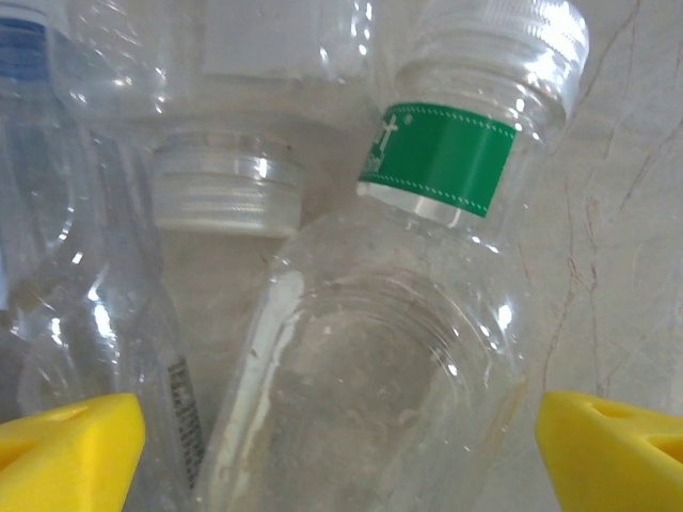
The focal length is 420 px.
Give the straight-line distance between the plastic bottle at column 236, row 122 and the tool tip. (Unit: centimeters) Around 6.9 centimeters to the plastic bottle at column 236, row 122.
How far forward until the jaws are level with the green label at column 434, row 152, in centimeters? Close to 1.5 centimeters.
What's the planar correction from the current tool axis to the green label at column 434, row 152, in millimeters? In the gripper frame, pointing the fingers straight at the green label at column 434, row 152 calls for a shift of 19 millimeters right and 55 millimeters up.
